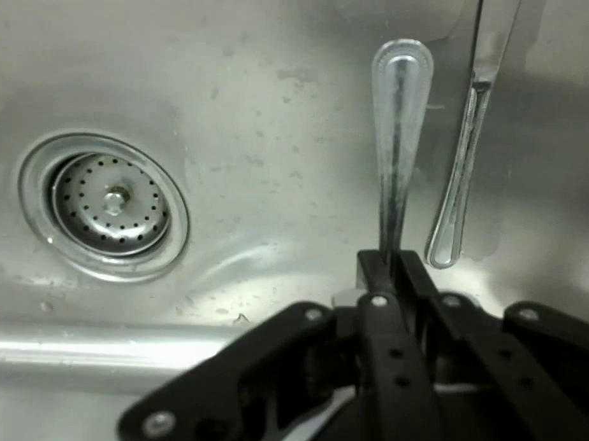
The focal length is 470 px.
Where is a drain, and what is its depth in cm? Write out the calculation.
Pixel: (101, 198)
Opposite edges: (35, 147), (171, 262)
Size in the image = sqrt((171 - 35)^2 + (262 - 147)^2) = 178 px
Real size ≈ 11.4 cm
Distance from the camera = focal length * real size / size in the image = 470 * 11.4 / 178 = 30.1 cm
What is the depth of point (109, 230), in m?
0.338
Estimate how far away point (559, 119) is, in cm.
25.9
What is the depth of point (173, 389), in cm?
9.3
